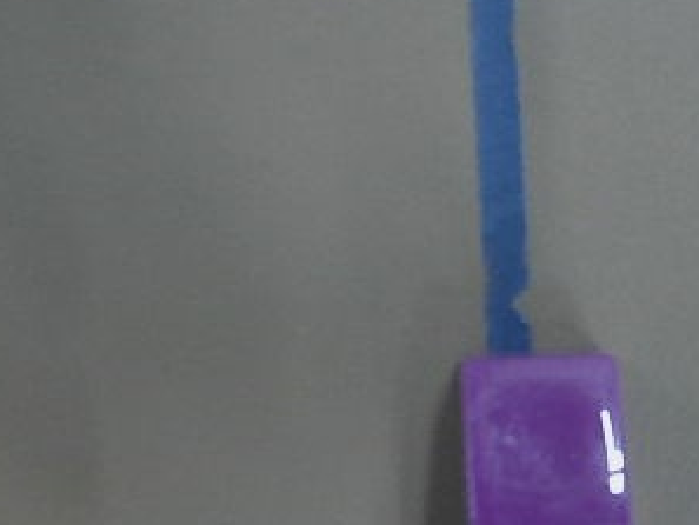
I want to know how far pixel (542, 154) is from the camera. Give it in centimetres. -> ~23.3 cm
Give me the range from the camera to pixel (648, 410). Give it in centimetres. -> ~23.1 cm
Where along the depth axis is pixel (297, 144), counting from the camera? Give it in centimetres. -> ~23.9 cm
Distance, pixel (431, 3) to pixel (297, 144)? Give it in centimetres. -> ~4.2 cm
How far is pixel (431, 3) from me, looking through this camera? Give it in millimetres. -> ~236 mm
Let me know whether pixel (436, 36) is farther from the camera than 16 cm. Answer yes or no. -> yes
